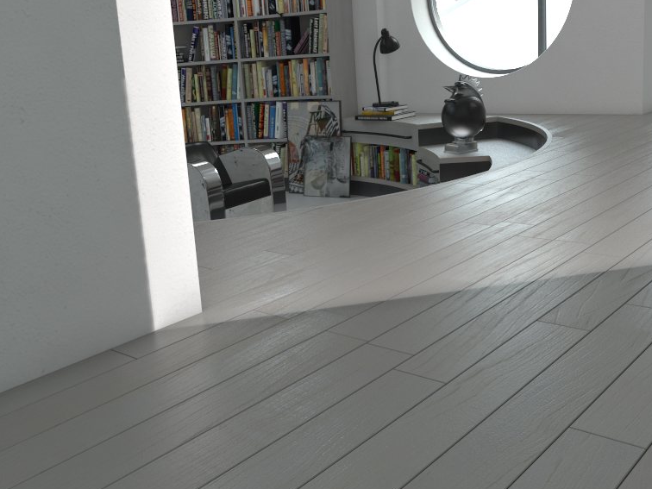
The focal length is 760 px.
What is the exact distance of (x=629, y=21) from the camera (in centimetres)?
554

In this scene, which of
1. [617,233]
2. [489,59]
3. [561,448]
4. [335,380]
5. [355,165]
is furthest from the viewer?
[489,59]

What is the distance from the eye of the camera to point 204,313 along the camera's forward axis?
6.68 feet

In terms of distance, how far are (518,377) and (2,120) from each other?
118 centimetres

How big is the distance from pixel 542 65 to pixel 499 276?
431 centimetres

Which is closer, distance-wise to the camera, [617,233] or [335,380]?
[335,380]

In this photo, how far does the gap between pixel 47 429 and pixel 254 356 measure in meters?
0.47

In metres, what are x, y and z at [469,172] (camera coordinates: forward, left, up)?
(5.40, -1.01, 0.51)

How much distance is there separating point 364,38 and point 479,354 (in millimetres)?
5624

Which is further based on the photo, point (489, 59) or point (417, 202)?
point (489, 59)

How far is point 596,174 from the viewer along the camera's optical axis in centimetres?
354

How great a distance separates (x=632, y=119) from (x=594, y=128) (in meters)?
0.53

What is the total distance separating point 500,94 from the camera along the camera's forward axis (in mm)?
6317

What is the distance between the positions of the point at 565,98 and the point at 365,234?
383 centimetres

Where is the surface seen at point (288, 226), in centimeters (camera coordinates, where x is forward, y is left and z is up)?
(294, 14, 7)

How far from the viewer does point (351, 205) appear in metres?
3.23

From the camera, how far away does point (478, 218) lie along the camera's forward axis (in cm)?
286

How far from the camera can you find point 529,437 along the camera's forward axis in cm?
133

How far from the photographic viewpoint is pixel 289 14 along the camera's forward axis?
685 cm

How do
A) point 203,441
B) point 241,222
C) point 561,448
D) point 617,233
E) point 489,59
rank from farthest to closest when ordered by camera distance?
point 489,59, point 241,222, point 617,233, point 203,441, point 561,448

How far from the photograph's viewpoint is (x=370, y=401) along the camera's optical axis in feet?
4.90

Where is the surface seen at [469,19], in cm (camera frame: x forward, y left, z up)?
(2570, -487, 763)

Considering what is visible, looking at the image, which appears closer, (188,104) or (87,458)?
(87,458)
